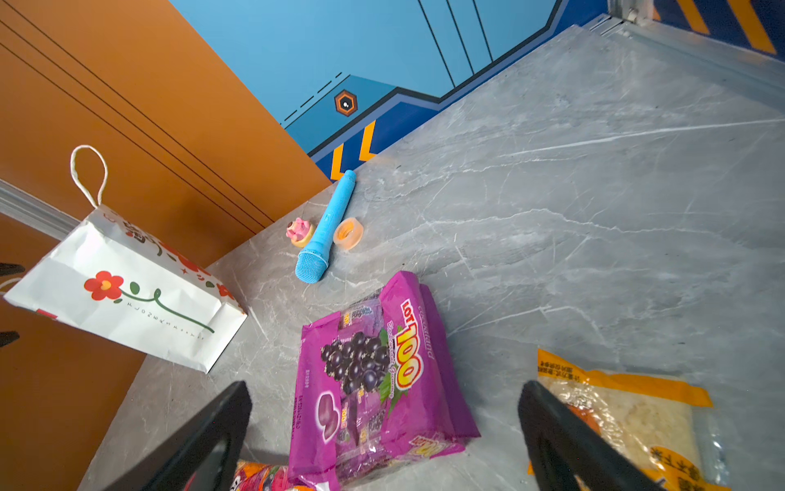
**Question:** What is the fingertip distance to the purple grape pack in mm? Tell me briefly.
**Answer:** The distance separating the purple grape pack from the fingertips is 152 millimetres.

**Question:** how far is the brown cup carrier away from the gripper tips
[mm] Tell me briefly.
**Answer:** I'd need a view that shows the brown cup carrier, and this one doesn't.

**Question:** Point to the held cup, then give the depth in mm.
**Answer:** I can't find the held cup in this picture.

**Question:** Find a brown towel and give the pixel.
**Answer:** No brown towel in view, so I can't say.

